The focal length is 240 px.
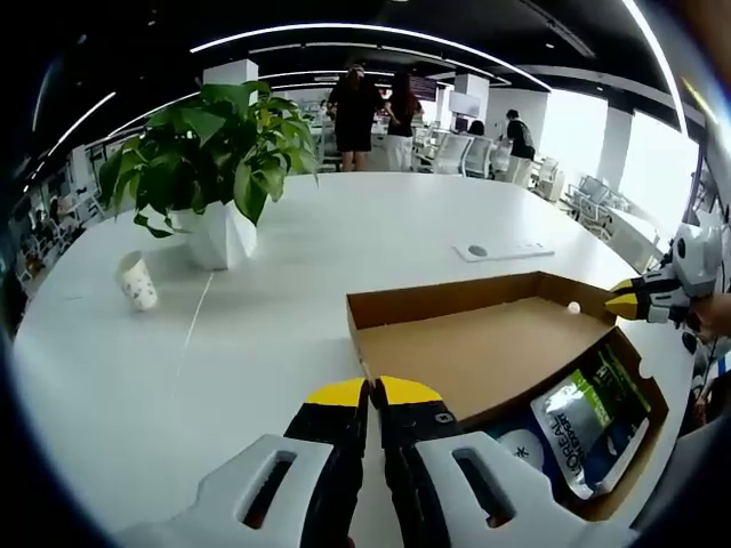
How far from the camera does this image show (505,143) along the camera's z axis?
9.632 ft

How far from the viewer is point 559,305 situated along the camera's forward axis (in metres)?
0.271

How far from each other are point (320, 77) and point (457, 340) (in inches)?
286.06

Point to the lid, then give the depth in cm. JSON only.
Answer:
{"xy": [480, 353], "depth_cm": 19.5}

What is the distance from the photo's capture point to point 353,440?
61 mm

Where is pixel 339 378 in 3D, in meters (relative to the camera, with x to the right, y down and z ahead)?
(-0.036, 0.112, 0.234)

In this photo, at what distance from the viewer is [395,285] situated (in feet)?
1.177

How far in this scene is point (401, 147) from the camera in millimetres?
2550

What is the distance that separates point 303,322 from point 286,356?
2.14 inches

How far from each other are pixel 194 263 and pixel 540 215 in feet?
3.323

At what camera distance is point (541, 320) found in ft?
0.786

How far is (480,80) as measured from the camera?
4487mm

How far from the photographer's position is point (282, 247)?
429 mm

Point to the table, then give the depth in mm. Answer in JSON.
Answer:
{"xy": [227, 343], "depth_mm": 252}

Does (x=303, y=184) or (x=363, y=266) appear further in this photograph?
(x=303, y=184)

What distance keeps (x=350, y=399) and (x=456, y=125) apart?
13.525 feet

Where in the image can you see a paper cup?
(137, 282)

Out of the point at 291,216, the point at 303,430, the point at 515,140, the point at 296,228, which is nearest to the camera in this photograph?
the point at 303,430

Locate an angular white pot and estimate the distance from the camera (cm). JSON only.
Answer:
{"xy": [223, 234], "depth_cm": 32.2}

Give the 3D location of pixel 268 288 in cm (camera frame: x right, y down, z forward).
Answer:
(-15.7, 2.5, 33.7)

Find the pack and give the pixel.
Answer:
(583,416)

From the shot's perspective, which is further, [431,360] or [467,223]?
[467,223]
